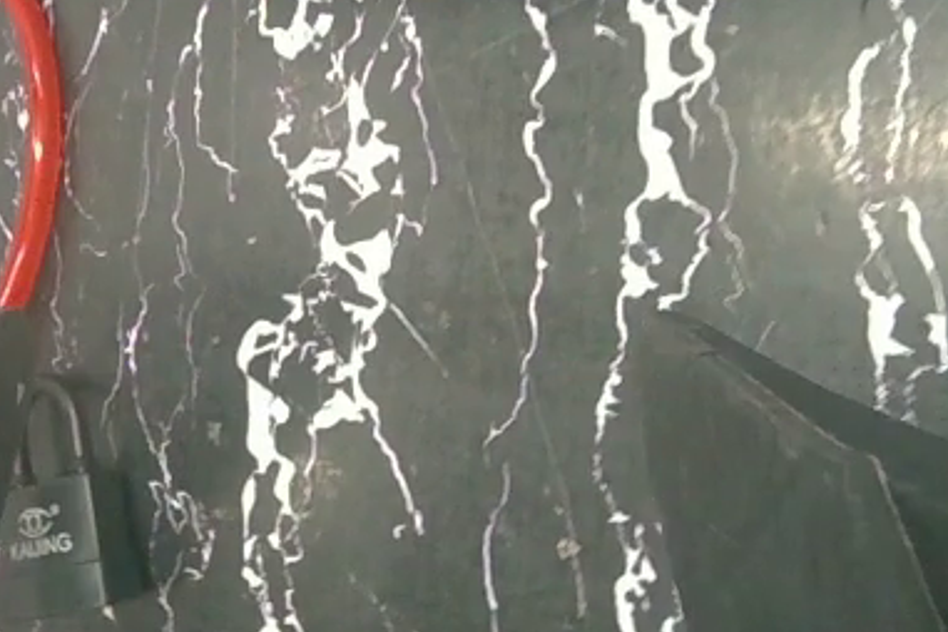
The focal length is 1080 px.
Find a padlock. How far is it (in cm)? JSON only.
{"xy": [68, 568], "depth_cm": 38.3}
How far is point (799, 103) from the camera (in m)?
0.29
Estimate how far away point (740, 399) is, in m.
0.11
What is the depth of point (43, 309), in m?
0.43
